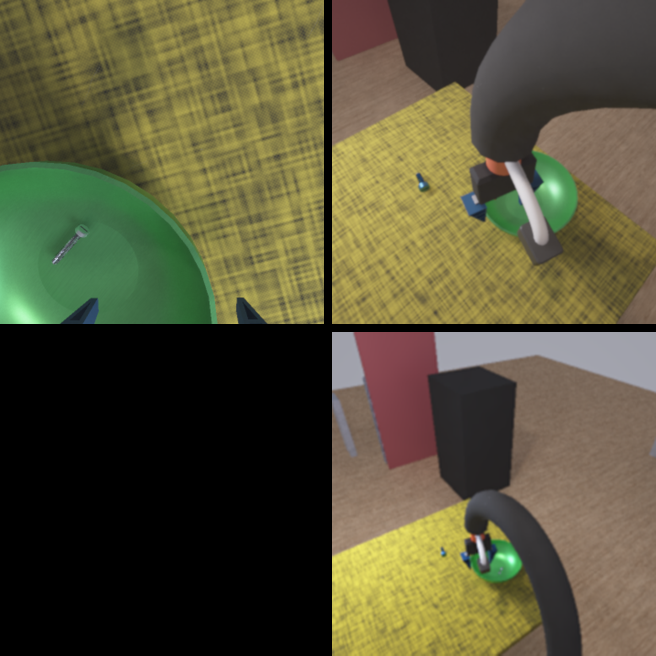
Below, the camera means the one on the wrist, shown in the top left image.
(1) Where's the bowl seen at [14, 284] relative to the claw, left or right?
A. left B. right
Solution: A. left
(2) fingers to the bolt seen at [72, 241] how far
A. 18.0 cm B. 10.2 cm
Solution: B. 10.2 cm
(3) please estimate depth for the bowl seen at [14, 284]
A. 36.7 cm B. 21.6 cm
Solution: B. 21.6 cm
